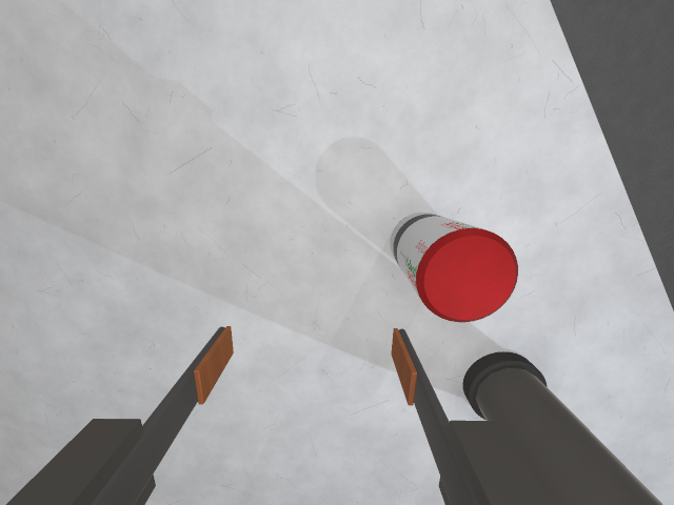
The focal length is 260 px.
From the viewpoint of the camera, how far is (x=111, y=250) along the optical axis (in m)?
0.305

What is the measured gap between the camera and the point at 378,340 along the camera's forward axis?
1.043ft

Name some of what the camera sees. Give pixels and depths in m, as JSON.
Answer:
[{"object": "can", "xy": [454, 265], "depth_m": 0.166}]

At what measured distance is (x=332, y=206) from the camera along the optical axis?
11.07 inches

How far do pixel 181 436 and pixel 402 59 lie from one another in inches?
21.40

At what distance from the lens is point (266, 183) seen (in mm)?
278

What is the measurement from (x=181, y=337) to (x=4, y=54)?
34.4 cm

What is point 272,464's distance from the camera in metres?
0.374

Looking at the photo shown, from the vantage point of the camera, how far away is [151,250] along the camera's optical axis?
30.3 cm

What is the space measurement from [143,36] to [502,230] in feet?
1.352

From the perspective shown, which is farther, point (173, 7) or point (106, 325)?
point (106, 325)

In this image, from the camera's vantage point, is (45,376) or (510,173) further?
(45,376)

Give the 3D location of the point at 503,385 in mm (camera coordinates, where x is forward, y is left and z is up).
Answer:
(279, -180, -144)

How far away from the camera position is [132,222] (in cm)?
29.6

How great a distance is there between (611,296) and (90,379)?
2.169 feet

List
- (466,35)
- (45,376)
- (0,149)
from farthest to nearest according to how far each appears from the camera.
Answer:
1. (45,376)
2. (0,149)
3. (466,35)

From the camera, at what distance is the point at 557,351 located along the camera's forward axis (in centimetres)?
31.1

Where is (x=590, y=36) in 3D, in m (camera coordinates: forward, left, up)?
(0.966, -0.949, 0.811)
